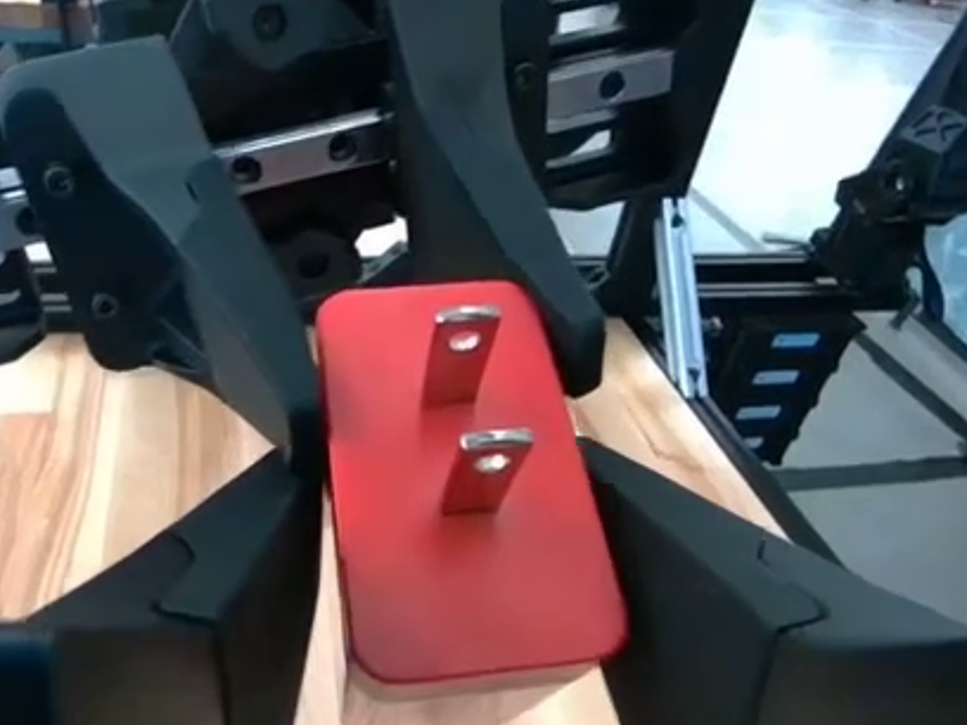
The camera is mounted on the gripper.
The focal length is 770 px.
The distance separating the red plug adapter @ column 479, row 588 from the fingertips is 29 mm.
